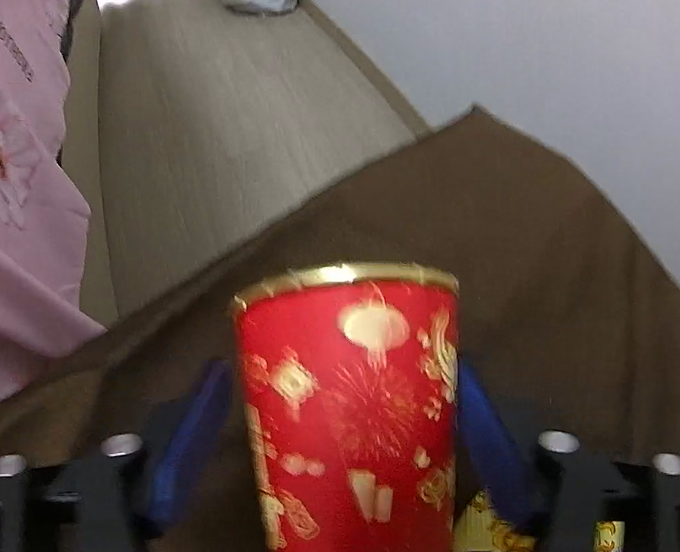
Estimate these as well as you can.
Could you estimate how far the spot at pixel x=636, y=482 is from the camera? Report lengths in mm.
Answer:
62 millimetres.
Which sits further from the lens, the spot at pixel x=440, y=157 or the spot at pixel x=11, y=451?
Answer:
The spot at pixel x=440, y=157.
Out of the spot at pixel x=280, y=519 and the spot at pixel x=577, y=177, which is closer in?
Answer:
The spot at pixel x=280, y=519.
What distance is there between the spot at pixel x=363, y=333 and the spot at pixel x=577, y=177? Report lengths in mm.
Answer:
245 millimetres.
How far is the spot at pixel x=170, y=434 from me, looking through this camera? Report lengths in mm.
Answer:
80 millimetres.
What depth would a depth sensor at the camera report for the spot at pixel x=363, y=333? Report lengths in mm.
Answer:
90 millimetres.
